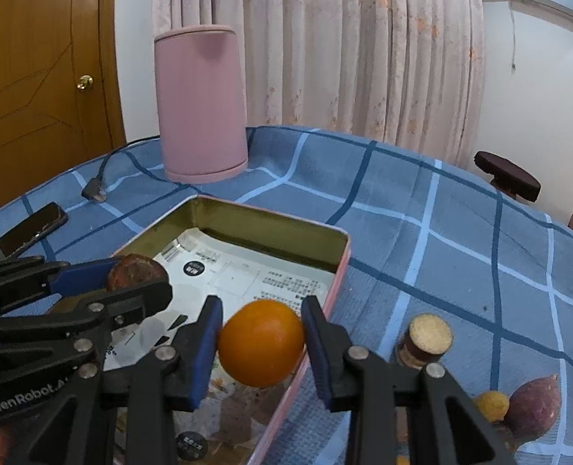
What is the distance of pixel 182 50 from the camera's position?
254mm

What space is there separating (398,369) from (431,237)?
0.773ft

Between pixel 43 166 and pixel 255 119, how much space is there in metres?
0.901

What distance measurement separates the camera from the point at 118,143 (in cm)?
85.6

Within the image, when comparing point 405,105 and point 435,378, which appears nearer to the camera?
point 435,378

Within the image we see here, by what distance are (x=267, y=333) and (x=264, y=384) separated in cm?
2.4

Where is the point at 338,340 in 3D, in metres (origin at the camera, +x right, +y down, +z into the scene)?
(0.019, 0.038, 0.087)

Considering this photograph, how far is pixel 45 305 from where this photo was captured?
0.149m

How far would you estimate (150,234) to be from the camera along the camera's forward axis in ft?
0.628

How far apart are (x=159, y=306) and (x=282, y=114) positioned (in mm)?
1078

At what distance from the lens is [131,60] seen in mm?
704

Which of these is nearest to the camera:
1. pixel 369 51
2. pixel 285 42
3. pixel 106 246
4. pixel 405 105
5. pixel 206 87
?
pixel 106 246

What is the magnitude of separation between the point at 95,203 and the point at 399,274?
38.9cm

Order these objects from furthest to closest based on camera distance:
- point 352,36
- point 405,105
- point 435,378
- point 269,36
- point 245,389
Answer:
point 405,105
point 352,36
point 269,36
point 245,389
point 435,378

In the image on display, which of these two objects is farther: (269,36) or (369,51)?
(369,51)

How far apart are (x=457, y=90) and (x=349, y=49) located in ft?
3.740

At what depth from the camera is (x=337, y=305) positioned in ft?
0.648

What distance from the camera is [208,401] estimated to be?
12.6 cm

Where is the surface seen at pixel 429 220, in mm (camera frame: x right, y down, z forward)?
(177, -16, 291)

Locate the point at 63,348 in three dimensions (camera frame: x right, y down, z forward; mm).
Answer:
(-73, 39, 58)

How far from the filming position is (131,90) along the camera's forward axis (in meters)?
0.771

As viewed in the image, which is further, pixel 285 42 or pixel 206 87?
pixel 285 42

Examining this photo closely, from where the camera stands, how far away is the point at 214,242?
0.807ft
